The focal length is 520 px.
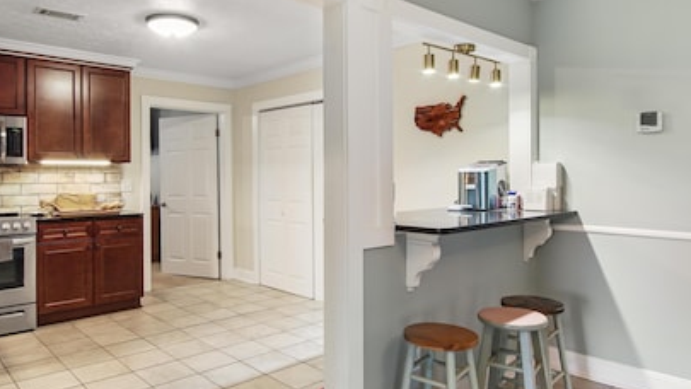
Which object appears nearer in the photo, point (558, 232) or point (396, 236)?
point (396, 236)

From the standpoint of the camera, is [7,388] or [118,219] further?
[118,219]

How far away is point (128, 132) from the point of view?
16.6ft

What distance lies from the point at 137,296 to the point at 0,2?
2.79m

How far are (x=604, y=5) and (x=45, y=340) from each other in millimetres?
4665

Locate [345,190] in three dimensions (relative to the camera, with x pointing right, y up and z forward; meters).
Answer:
(0.00, 0.02, 2.24)

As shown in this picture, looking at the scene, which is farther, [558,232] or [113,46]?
[113,46]

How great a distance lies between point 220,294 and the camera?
218 inches

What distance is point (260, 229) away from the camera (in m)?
5.96

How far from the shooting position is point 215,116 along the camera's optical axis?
6238 mm

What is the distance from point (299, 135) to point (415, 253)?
3.17 meters

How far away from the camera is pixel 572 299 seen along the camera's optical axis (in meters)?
3.44

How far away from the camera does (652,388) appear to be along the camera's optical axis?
314 cm

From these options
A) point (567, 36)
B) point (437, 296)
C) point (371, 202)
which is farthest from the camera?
point (567, 36)

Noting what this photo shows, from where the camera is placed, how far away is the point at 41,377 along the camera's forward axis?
3.29m

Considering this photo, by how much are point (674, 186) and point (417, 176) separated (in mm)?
1778

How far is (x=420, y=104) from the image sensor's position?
420cm

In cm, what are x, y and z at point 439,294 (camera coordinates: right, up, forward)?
(49, -52, 278)

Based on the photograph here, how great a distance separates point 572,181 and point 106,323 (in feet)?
12.7

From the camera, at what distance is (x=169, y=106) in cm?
569

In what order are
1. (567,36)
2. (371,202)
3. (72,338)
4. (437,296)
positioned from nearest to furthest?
(371,202)
(437,296)
(567,36)
(72,338)

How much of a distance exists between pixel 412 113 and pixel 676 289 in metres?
2.17

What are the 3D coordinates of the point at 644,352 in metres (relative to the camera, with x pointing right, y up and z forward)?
(1.75, -0.92, 3.17)
